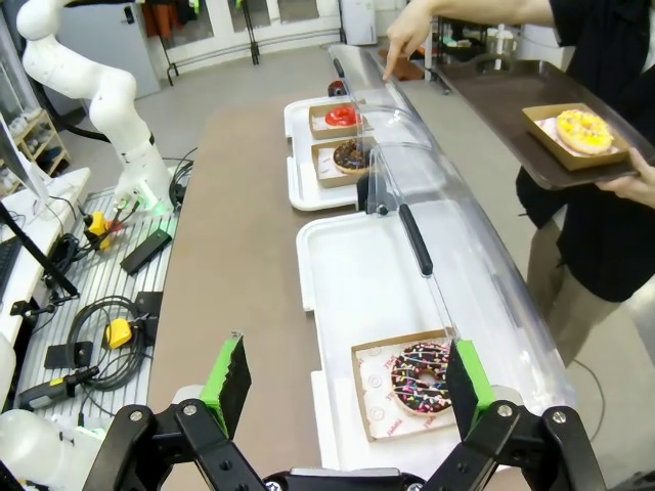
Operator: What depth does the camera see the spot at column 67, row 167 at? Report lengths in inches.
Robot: About 114.6 inches
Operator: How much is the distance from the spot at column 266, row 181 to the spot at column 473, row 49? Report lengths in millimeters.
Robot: About 2809 millimeters
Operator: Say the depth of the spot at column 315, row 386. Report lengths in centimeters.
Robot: About 45.6 centimeters
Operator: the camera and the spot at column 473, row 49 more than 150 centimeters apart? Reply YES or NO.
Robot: YES
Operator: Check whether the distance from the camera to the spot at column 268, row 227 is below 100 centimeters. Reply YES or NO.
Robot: YES
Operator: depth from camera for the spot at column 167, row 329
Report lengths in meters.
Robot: About 0.566 meters
